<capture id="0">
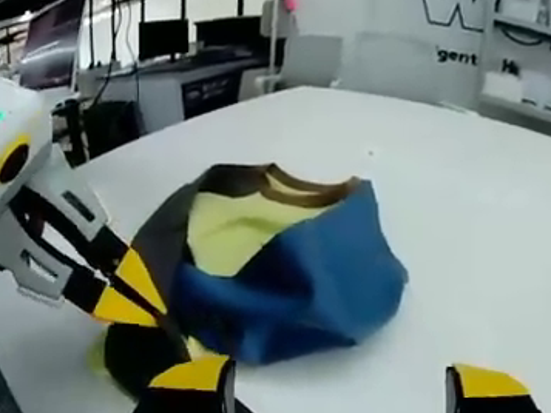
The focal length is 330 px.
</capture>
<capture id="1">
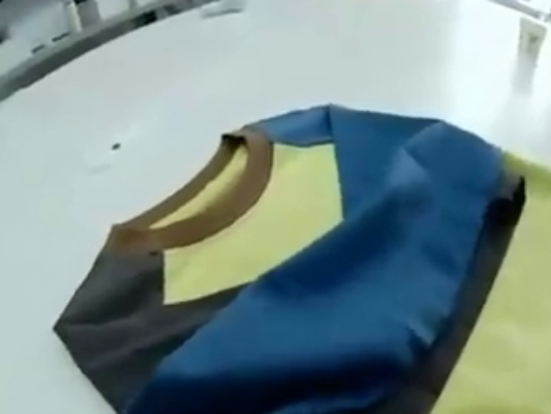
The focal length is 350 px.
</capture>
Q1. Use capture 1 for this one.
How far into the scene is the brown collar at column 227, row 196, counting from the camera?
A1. 0.23 m

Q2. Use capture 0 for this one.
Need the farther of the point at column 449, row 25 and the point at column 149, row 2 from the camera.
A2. the point at column 149, row 2

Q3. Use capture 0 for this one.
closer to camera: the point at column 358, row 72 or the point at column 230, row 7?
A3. the point at column 358, row 72

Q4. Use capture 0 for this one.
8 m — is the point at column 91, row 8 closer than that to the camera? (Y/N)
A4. Y

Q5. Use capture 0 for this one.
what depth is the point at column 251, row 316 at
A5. 0.20 m

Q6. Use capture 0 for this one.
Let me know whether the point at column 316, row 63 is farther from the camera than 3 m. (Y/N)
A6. N

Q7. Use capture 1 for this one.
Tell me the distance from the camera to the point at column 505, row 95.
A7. 0.37 m

